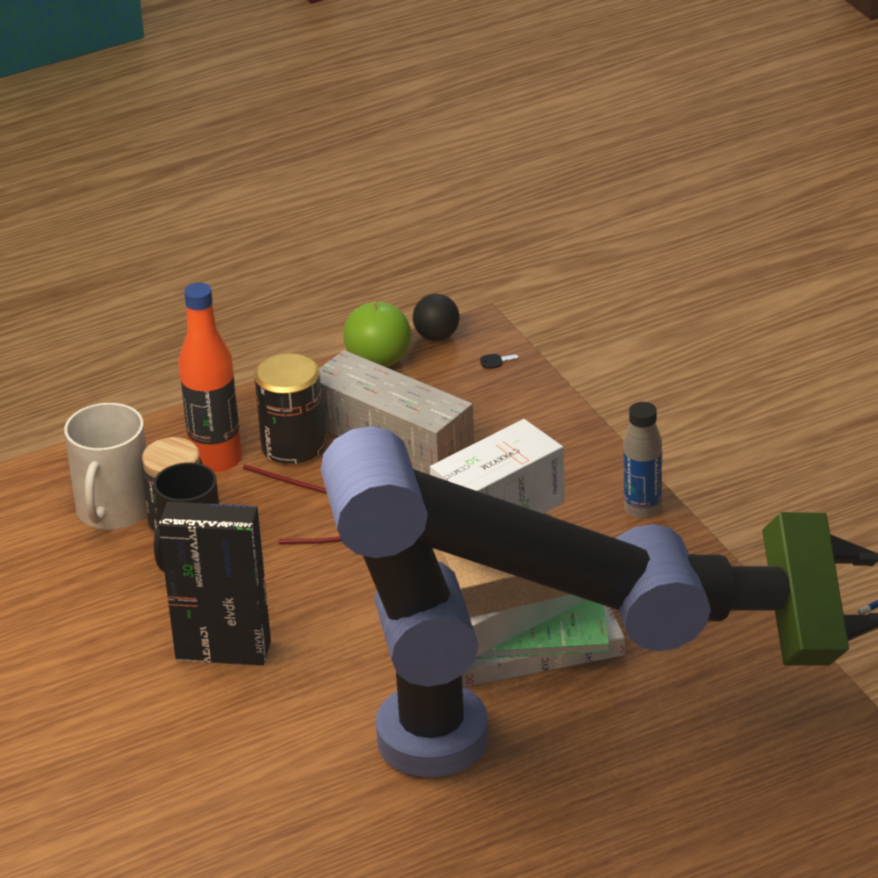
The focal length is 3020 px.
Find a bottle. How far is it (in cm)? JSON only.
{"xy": [643, 463], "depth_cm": 330.3}
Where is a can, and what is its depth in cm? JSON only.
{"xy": [290, 409], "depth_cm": 340.3}
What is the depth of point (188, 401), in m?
3.403
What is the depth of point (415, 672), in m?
2.953
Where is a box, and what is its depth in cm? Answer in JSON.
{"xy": [394, 408], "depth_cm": 342.1}
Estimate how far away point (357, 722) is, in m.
3.103
